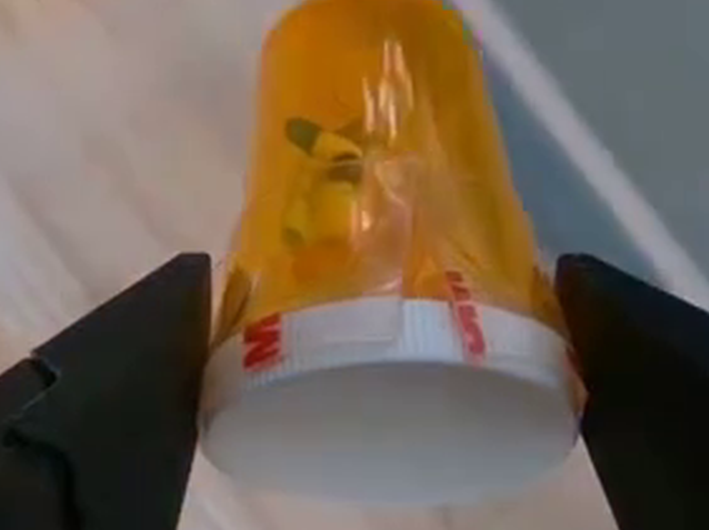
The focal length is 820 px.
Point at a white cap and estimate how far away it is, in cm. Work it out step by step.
Location: (393, 423)
Opposite edges: (204, 400), (577, 400)
Apparent span = 577 - 204 = 373 px
True span ~ 4.1 cm
Distance from the camera = focal length * true span / apparent span = 820 * 4.1 / 373 = 9.0 cm
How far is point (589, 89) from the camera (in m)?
1.013
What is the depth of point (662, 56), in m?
1.058
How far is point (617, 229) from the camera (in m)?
0.295
